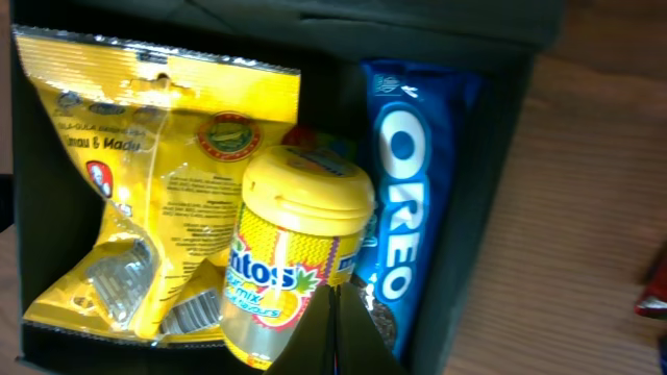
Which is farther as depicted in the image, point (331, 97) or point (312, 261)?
point (331, 97)

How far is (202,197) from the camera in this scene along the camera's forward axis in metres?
0.143

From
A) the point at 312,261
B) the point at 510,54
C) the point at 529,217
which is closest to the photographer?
the point at 510,54

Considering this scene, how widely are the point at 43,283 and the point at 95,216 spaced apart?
40mm

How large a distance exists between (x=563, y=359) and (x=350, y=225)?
164 mm

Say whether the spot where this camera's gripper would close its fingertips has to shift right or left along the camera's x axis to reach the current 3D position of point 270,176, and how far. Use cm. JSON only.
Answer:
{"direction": "left", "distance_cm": 2.3}

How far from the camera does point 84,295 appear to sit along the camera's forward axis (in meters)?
0.161

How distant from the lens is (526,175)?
0.178 meters

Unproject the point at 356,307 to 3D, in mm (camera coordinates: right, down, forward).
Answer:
(6, 29, 80)

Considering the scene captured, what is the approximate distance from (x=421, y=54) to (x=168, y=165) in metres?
0.112

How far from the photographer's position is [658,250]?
0.172 m

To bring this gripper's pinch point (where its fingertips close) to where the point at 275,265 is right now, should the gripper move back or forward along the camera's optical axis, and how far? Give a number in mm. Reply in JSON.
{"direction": "forward", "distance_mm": 36}

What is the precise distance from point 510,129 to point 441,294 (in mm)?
75

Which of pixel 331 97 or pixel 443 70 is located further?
pixel 331 97

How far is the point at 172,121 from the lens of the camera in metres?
0.148

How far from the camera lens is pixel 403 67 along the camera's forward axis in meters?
0.146

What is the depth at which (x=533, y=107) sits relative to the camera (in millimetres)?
171

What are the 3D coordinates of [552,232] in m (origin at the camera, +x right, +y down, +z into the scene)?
(0.120, 0.025, 0.181)

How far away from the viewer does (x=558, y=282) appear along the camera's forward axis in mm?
185

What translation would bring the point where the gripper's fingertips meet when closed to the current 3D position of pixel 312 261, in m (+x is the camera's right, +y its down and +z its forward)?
(-0.007, -0.006, 0.035)

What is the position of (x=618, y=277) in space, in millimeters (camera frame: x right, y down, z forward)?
(153, 49, 178)

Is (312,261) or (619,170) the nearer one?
(312,261)

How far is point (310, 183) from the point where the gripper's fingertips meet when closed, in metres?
0.049

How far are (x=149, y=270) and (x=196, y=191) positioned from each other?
0.045 metres

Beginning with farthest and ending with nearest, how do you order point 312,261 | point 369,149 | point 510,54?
point 369,149, point 312,261, point 510,54

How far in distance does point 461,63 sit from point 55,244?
0.206 metres

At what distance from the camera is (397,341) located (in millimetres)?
165
